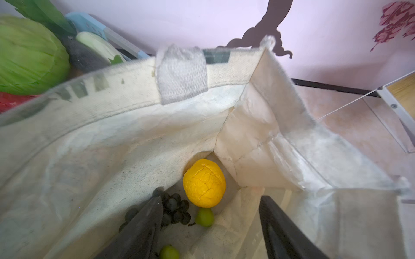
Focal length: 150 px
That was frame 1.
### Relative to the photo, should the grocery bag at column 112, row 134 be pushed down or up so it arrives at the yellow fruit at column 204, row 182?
Down.

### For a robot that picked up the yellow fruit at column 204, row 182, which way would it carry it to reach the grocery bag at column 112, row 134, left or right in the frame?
Left.

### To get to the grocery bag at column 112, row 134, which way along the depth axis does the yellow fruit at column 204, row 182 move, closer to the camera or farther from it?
Closer.

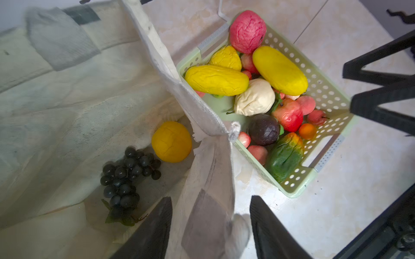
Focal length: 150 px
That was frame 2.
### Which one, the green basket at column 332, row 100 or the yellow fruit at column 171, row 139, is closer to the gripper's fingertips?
The yellow fruit.

